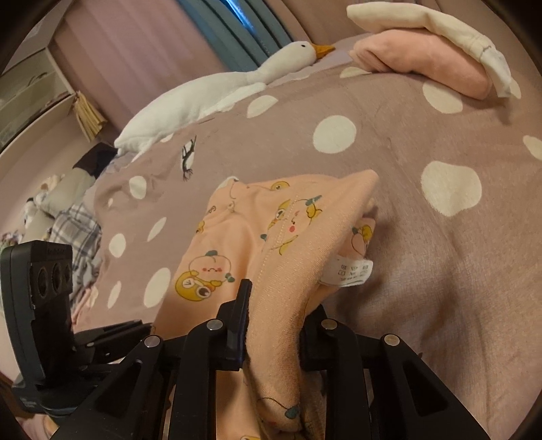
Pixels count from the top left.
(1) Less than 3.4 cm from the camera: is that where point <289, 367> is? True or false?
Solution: False
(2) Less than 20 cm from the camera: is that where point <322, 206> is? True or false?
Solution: True
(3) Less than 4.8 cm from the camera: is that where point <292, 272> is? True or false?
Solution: False
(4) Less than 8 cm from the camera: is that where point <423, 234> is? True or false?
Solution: False
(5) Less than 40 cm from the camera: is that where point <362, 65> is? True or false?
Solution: True
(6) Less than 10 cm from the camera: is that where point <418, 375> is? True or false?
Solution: True
